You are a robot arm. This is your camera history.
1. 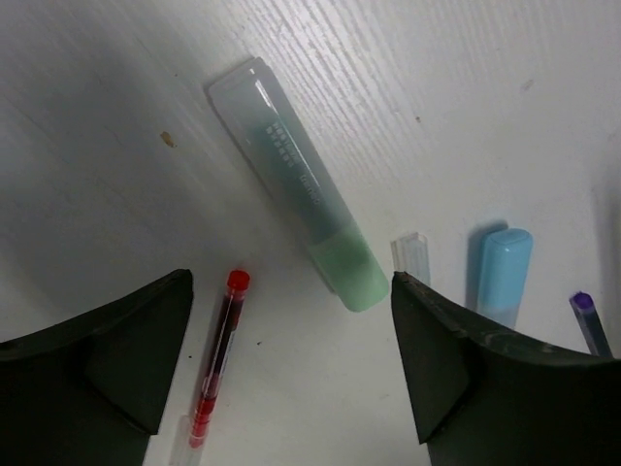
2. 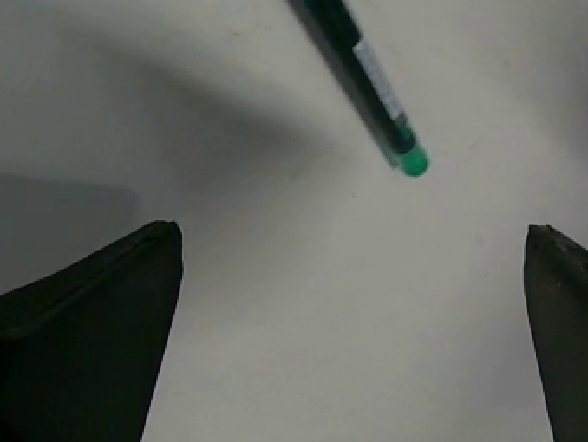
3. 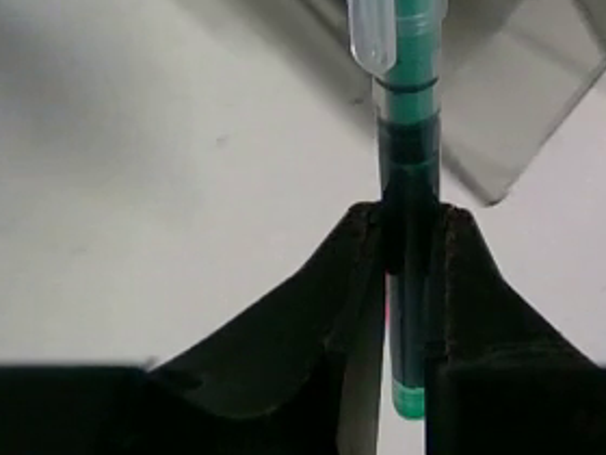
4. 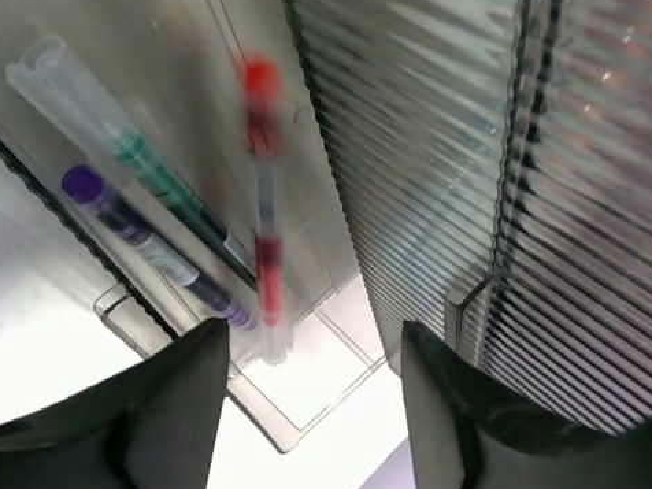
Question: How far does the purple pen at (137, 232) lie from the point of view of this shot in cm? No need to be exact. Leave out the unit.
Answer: 16

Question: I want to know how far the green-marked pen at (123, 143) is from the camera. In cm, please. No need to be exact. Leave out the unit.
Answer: 14

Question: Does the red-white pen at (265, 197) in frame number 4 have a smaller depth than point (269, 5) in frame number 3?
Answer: yes

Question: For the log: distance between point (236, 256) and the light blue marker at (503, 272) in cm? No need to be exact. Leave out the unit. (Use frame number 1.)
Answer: 13

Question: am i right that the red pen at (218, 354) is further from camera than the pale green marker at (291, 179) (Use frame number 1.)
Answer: yes

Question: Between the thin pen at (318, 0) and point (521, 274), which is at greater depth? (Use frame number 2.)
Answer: point (521, 274)

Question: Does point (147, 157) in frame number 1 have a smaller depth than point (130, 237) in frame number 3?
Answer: yes

